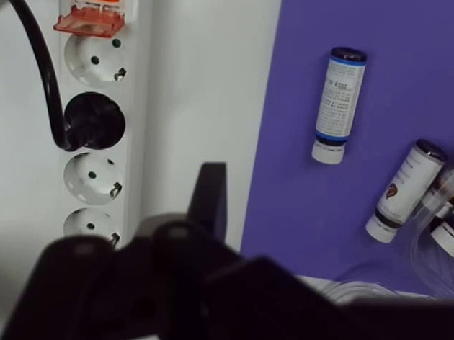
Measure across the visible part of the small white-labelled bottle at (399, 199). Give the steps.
Actual size ≈ 8.1 cm
Endpoints: (376, 238), (434, 144)
Size in the image = √((434 − 376)² + (238 − 144)²) = 110 px
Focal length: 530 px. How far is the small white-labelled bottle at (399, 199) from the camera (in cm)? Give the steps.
Distance = focal length × actual size ÷ size in the image = 530 × 8.1 ÷ 110 = 39.0 cm
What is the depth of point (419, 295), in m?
0.425
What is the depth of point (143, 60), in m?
0.350
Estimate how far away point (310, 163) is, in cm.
38.8
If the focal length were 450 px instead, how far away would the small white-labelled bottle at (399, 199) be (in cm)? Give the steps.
Distance = focal length × actual size ÷ size in the image = 450 × 8.1 ÷ 110 = 33.1 cm
